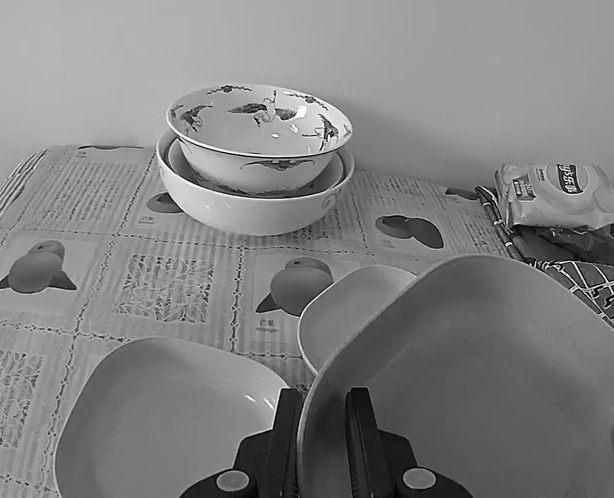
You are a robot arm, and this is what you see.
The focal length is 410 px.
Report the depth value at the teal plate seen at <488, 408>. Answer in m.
0.14 metres

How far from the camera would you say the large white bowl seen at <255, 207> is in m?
0.34 metres

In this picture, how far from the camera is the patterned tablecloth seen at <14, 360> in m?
0.25 metres

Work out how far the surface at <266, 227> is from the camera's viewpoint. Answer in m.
0.37 metres

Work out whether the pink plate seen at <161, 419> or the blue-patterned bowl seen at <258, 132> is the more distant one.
The blue-patterned bowl

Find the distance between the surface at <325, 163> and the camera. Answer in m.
0.38 metres

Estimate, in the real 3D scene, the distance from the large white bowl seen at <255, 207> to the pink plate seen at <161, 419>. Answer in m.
0.18 metres

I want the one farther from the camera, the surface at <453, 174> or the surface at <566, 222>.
The surface at <453, 174>

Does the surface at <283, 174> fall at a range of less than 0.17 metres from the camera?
Nope

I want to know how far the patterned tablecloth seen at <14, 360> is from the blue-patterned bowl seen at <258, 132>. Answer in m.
0.35 metres

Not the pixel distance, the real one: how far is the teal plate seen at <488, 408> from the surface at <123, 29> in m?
0.51 metres

